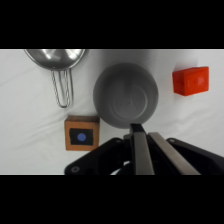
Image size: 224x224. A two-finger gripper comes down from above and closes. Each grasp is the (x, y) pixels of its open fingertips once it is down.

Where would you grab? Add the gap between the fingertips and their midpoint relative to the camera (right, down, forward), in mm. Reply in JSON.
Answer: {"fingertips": [[183, 97], [196, 63]], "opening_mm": 88, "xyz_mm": [201, -84, 315]}

